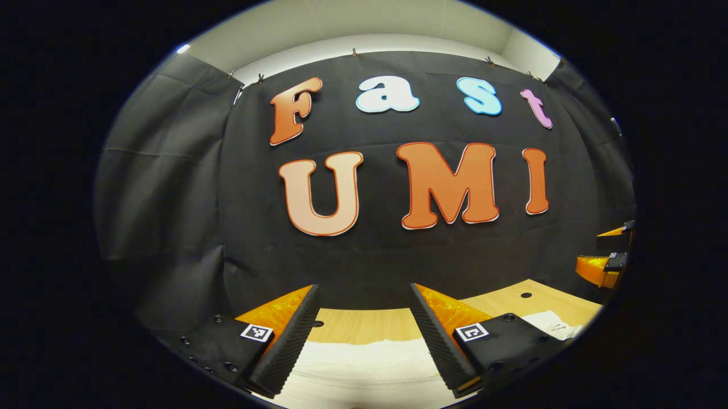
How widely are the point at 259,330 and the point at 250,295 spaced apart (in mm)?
797

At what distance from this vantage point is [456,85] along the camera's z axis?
1.765ft

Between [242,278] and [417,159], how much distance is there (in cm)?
88.1

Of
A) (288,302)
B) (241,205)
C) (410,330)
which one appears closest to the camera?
(288,302)

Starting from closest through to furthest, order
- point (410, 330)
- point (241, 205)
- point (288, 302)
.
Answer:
point (288, 302) → point (410, 330) → point (241, 205)

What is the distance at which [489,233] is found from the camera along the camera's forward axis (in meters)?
0.533

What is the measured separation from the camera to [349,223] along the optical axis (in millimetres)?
601

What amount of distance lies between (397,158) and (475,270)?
1.805ft

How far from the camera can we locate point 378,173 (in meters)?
0.585

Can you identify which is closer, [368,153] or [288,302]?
[288,302]

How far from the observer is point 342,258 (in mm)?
623

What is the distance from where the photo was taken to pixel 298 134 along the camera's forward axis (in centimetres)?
66.6

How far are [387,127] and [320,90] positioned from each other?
427 millimetres

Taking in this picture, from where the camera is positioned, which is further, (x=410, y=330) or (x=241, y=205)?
(x=241, y=205)

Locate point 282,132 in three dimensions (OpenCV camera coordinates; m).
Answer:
(-0.351, -0.377, 0.679)

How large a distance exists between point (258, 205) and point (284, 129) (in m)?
0.390

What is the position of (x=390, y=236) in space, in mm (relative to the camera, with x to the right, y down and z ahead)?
(91, 109, 593)

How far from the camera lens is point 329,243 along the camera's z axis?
626 millimetres

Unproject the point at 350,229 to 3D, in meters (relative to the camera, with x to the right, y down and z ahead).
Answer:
(-0.044, 0.085, 0.608)

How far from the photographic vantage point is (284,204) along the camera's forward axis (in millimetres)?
652

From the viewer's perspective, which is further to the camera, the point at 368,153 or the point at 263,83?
the point at 263,83

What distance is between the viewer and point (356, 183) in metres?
0.595

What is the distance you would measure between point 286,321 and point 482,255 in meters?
0.678
